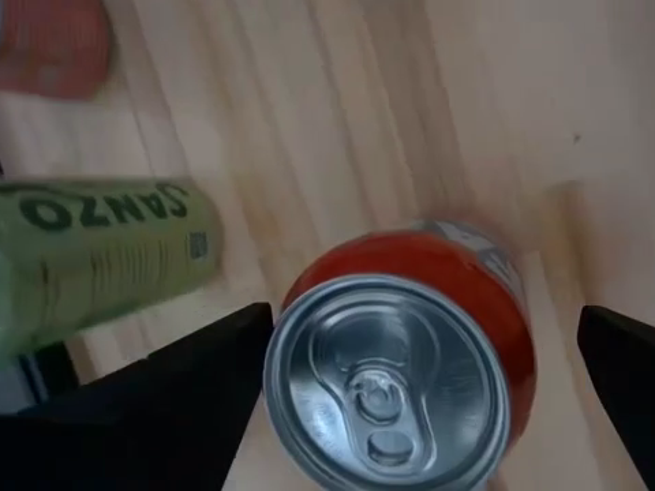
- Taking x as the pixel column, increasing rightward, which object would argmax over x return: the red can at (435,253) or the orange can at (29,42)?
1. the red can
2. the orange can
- 1
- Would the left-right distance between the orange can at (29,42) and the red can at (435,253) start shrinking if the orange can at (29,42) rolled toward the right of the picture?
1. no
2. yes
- 2
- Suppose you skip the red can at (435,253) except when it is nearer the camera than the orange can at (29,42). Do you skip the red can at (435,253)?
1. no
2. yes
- 1
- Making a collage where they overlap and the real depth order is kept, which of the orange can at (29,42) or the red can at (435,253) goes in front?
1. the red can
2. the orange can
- 1
